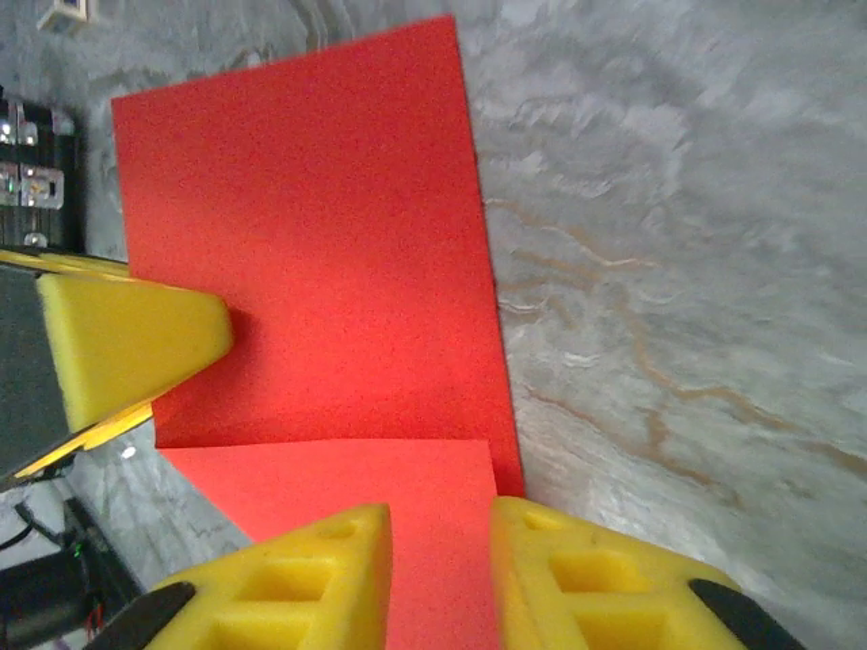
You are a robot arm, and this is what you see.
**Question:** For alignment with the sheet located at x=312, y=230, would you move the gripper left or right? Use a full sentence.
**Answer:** From the hand's current position, the sheet located at x=312, y=230 is to the left.

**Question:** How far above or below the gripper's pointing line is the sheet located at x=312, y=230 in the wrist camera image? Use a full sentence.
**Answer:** From the hand camera's perspective, the sheet located at x=312, y=230 is offset from the gripper centerline by 1.4 inches up.

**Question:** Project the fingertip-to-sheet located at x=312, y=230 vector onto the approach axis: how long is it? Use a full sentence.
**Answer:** The gripper's remaining advance to be level with the sheet located at x=312, y=230 is 2.6 inches.

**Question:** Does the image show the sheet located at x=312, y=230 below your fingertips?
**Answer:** No.

